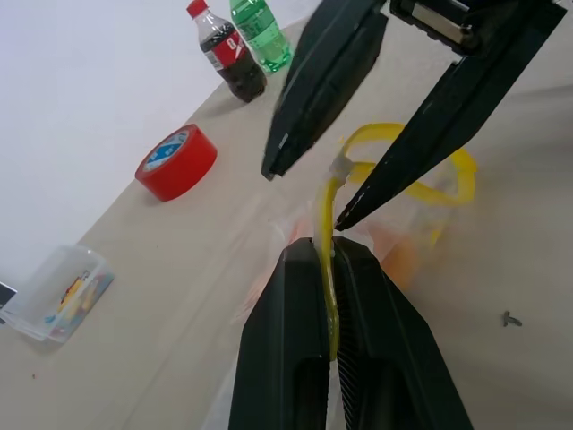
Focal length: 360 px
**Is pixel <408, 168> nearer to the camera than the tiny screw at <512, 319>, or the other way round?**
Pixel <408, 168>

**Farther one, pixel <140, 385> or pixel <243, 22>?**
Pixel <243, 22>

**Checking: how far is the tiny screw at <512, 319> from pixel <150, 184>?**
411 millimetres

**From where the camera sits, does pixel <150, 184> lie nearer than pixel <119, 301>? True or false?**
False

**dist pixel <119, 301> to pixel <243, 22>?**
417 millimetres

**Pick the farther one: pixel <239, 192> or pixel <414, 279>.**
Pixel <239, 192>

